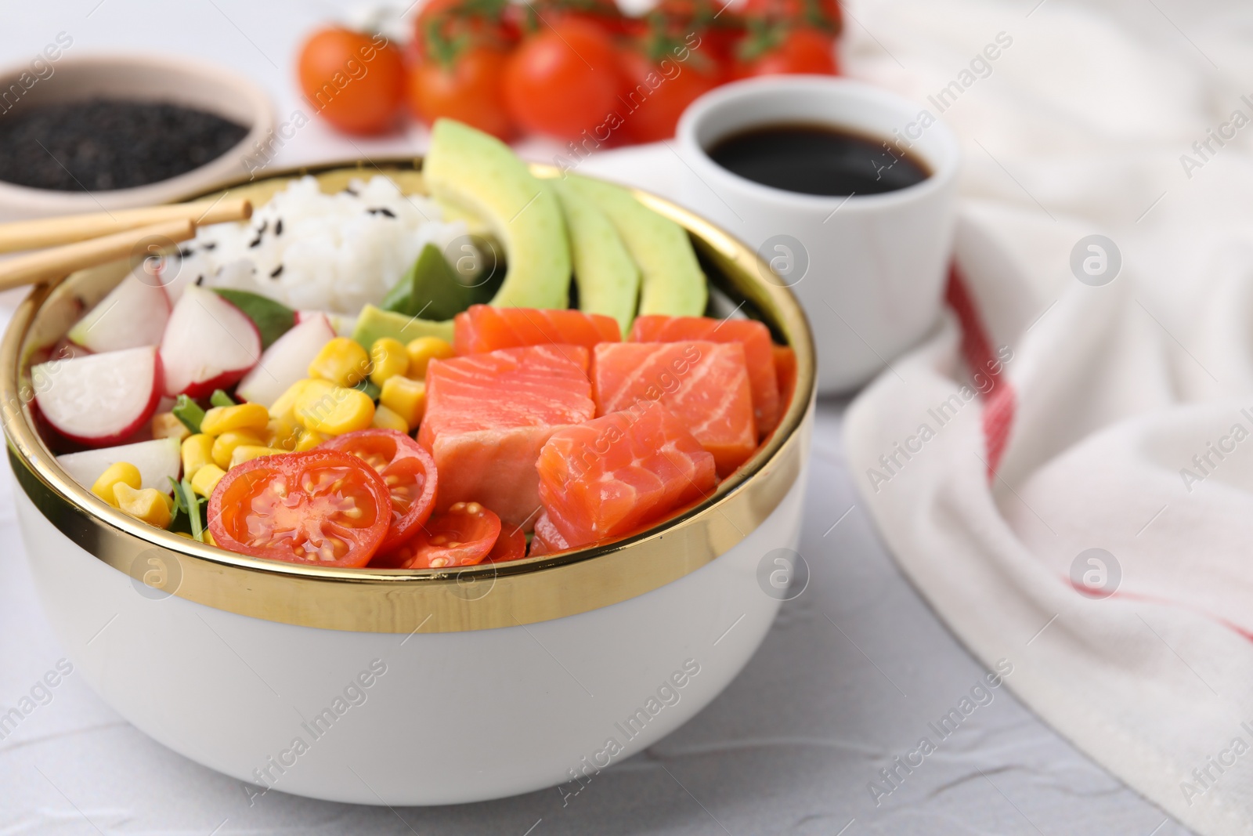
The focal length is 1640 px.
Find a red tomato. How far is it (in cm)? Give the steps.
Position in the image: (302, 509)
Endpoints: (210, 508), (388, 510)
Size in the image = sqrt((388 - 210)^2 + (510 - 508)^2) = 178 px
Real size: about 3.1 cm
Distance from the camera = focal length * real size / size in the image = 1640 * 3.1 / 178 = 28.6 cm
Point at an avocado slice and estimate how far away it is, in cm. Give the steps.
Position in the image: (505, 212)
Endpoints: (440, 119), (565, 305)
Size in the image = sqrt((565 - 440)^2 + (305 - 119)^2) = 224 px
Real size: about 5.0 cm
Distance from the camera = focal length * real size / size in the image = 1640 * 5.0 / 224 = 36.6 cm
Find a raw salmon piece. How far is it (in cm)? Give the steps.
Position in the image: (622, 474)
Endpoints: (542, 499), (702, 449)
Size in the image = sqrt((702 - 542)^2 + (499 - 449)^2) = 168 px
Real size: about 3.0 cm
Distance from the camera = focal length * real size / size in the image = 1640 * 3.0 / 168 = 29.3 cm
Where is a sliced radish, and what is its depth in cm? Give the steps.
Position in the image: (99, 394)
Endpoints: (37, 403), (160, 382)
Size in the image = sqrt((160 - 37)^2 + (403 - 382)^2) = 125 px
Real size: about 2.4 cm
Distance from the camera = focal length * real size / size in the image = 1640 * 2.4 / 125 = 31.5 cm
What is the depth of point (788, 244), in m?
0.408
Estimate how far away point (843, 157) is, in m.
0.444
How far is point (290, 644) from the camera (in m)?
0.274
